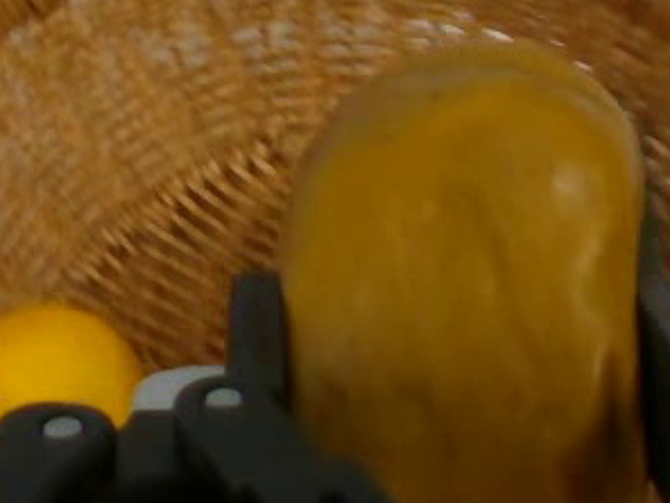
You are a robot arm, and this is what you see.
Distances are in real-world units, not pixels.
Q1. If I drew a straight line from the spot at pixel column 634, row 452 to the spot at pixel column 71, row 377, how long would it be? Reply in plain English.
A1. About 151 mm, straight-line.

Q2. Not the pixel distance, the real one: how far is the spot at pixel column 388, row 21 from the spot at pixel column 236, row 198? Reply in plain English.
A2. Around 63 mm.

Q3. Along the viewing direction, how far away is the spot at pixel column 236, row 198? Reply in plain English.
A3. Close to 365 mm.

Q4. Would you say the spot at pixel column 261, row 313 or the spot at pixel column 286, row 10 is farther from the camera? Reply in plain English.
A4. That would be the spot at pixel column 286, row 10.

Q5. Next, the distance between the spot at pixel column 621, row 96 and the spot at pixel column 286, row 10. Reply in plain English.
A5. That's roughly 84 mm.

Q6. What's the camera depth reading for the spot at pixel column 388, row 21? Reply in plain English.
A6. I'd estimate 344 mm.

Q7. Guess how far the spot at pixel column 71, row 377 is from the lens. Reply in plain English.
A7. About 293 mm from the camera.

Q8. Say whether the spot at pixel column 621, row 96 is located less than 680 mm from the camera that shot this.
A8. Yes

